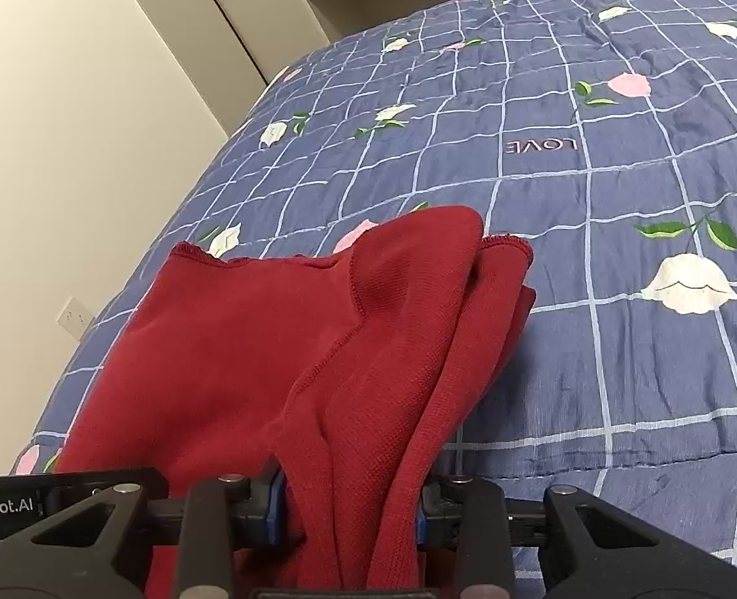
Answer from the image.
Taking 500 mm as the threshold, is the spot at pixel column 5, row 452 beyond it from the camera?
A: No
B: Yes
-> B
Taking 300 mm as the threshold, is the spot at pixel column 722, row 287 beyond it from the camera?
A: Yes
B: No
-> B
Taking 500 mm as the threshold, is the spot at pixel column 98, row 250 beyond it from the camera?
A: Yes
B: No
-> A
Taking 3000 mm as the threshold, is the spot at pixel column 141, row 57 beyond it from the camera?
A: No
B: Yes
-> A
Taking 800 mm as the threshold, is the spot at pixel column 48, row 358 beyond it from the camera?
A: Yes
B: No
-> A
